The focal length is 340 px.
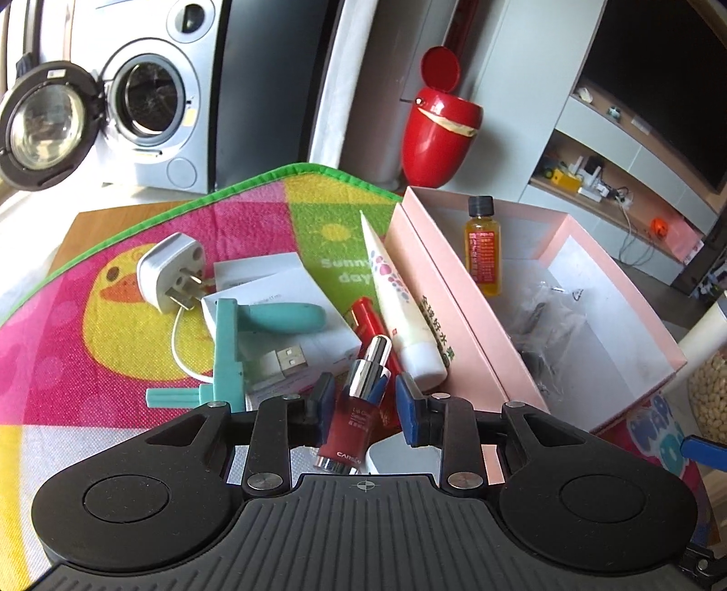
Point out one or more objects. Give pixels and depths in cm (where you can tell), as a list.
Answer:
- red bin (441, 123): 99.5 cm
- pink box (614, 291): 25.7 cm
- washing machine (136, 100): 95.0 cm
- jar (709, 396)
- white plug (171, 273): 17.3 cm
- plastic bag (541, 318): 25.3 cm

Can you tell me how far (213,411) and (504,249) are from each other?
0.976ft

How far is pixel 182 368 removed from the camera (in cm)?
16.8

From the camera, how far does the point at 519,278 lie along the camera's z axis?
29.9 cm

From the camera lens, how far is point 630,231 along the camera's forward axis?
164.6 cm

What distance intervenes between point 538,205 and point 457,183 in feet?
1.578

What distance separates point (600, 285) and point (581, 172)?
199.8 centimetres

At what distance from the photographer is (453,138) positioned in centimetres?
102.4

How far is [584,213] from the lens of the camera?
1.621 m

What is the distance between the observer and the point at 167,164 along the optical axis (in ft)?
3.568

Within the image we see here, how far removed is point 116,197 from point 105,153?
0.677ft

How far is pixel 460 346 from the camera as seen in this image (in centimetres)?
18.1

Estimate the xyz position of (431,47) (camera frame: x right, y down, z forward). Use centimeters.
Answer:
(25.5, -96.0, 101.5)

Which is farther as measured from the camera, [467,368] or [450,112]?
[450,112]

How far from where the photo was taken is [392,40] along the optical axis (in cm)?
98.3

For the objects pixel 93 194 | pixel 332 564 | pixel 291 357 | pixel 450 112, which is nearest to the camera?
pixel 332 564

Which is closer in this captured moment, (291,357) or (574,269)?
(291,357)

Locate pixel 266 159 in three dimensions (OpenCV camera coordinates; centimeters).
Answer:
(-34.9, -50.3, 111.1)
